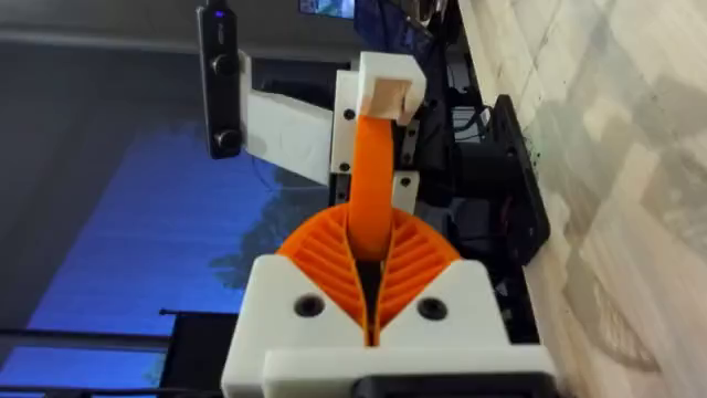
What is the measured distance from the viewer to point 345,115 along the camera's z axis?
11.10 inches

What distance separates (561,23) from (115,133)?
2.97 metres

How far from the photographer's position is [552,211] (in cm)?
36.9

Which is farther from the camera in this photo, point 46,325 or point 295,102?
point 46,325

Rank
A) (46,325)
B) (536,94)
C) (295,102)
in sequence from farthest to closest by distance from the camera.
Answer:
(46,325), (536,94), (295,102)

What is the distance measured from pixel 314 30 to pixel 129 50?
68.96 inches

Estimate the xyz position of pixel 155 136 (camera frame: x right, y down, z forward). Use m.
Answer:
(-1.381, -0.386, 2.748)

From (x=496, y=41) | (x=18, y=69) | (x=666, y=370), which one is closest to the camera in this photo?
(x=666, y=370)

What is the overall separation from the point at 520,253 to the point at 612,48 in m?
0.20

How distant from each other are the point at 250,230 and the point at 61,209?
1107 mm

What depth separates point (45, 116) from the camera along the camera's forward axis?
267.6cm

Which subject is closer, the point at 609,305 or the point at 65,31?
the point at 609,305

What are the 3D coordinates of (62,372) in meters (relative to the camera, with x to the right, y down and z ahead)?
(-1.519, 0.919, 2.072)

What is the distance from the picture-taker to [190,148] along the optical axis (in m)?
2.75

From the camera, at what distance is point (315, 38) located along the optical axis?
4206 mm

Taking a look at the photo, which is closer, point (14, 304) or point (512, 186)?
point (512, 186)

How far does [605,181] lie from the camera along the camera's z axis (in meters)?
0.30

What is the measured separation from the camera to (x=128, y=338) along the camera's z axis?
217.8cm

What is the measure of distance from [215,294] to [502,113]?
7.252 feet

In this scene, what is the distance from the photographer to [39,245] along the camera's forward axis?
2298 millimetres

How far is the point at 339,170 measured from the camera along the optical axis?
0.30 metres

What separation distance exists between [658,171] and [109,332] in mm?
2567

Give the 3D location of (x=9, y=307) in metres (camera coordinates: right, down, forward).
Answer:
(-1.867, 0.614, 2.159)
